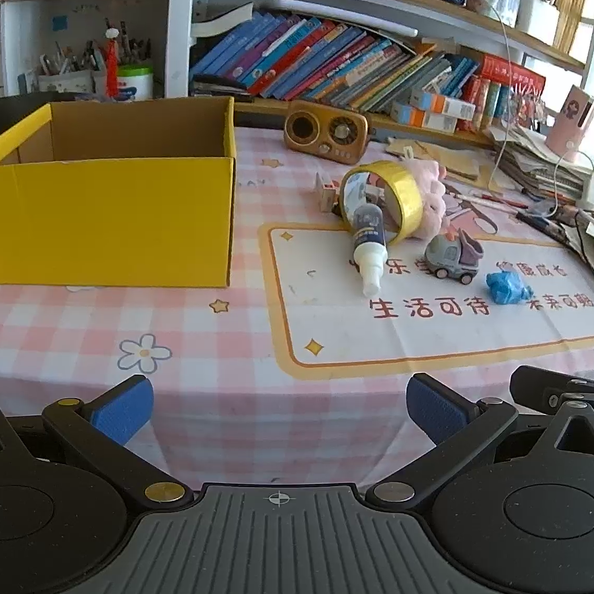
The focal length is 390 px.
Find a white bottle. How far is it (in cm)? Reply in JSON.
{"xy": [368, 220], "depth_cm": 39.6}
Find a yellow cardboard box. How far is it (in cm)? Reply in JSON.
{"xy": [89, 191], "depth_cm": 26.3}
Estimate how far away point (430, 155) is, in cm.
71.2
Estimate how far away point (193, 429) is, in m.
0.272
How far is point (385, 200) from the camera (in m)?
0.422
